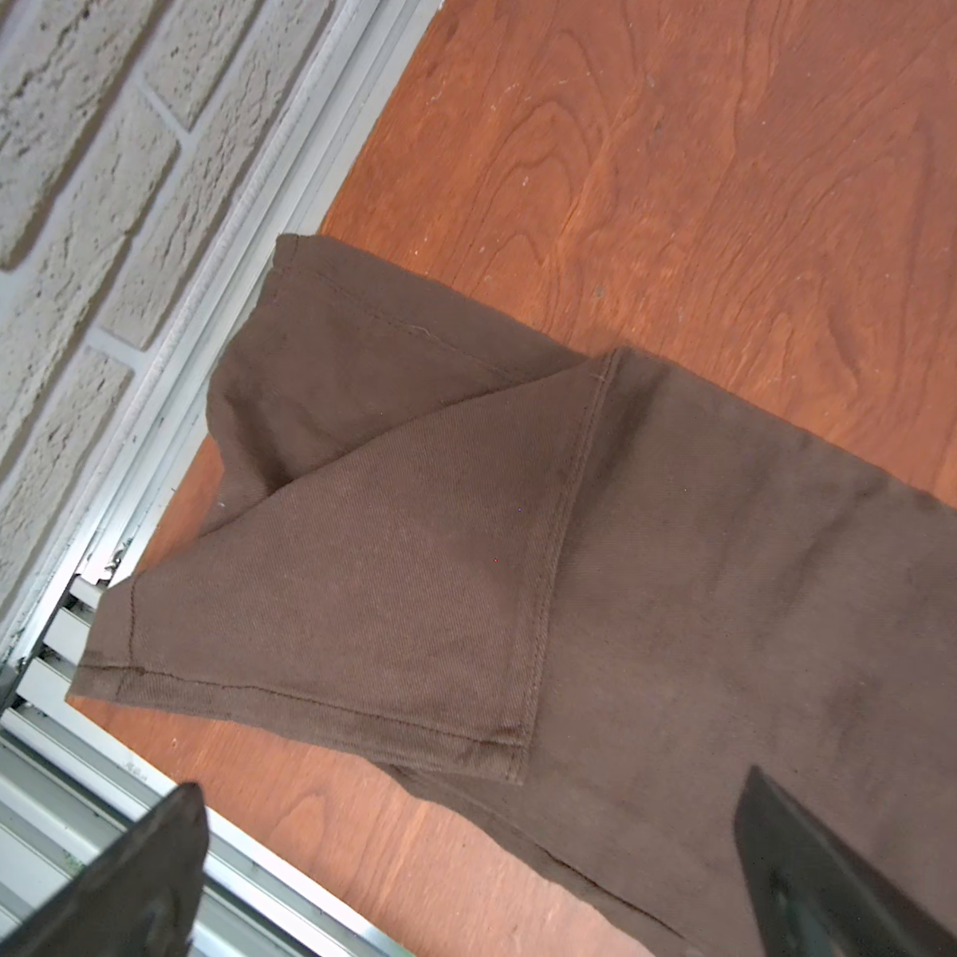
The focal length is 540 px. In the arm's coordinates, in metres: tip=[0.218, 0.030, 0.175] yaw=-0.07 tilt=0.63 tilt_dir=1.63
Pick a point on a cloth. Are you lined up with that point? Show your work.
Cloth: at (533, 576)
Going straight down, the gripper lands at: (500, 666)
Error right in the image ≈ 0.016 m
Error up in the image ≈ 0.039 m
Image right, in the arm's axes = (cos(yaw), sin(yaw)) = (cos(-0.07), sin(-0.07)) = (0.998, -0.070)
Image up, in the arm's axes = (-sin(yaw), cos(yaw)) = (0.070, 0.998)
Move = error right × image right + error up × image up = 0.016 × (0.998, -0.070) + 0.039 × (0.070, 0.998) = (0.019, 0.038) m
New position = tip + move = (0.218, 0.030) + (0.019, 0.038) = (0.237, 0.068) m
Distance to move = √(0.019² + 0.038²) = 0.042 m
Lined up (within 0.02 m)? 0.042 ≥ 0.02, so no
